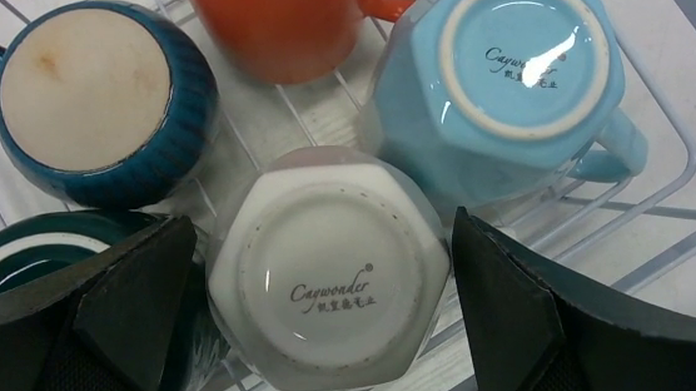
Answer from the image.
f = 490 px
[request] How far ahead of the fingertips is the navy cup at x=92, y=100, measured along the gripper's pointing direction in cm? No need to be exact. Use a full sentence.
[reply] The forward offset of the navy cup at x=92, y=100 from the gripper's fingertips along the approach axis is 6 cm.
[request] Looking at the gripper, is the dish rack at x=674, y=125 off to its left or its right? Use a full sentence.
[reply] To reach the dish rack at x=674, y=125, the hand has to go right.
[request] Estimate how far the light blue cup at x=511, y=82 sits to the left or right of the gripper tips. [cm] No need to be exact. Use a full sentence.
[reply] Laterally, the light blue cup at x=511, y=82 lies away from the gripper tips by 5 cm to the right.
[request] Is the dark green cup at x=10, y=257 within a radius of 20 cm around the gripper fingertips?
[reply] yep
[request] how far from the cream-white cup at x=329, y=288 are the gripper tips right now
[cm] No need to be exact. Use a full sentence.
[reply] The separation between the fingertips and the cream-white cup at x=329, y=288 measures 3 cm.
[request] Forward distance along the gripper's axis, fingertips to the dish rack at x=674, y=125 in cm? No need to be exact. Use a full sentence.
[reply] The approach-axis offset between the TCP and the dish rack at x=674, y=125 is 11 cm.
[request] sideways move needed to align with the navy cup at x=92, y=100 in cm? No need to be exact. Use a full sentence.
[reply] The horizontal offset in the image from the tool tip to the navy cup at x=92, y=100 is 8 cm to the left.
